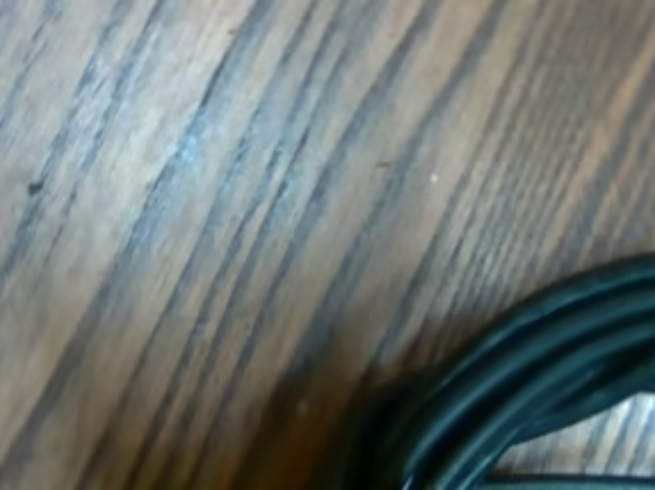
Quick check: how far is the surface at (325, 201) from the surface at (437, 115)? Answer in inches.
0.9 inches
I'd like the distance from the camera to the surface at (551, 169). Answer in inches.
4.7 inches
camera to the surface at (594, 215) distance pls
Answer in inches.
4.7 inches
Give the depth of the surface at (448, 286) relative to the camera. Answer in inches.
4.6 inches
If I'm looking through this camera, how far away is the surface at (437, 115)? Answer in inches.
4.7 inches
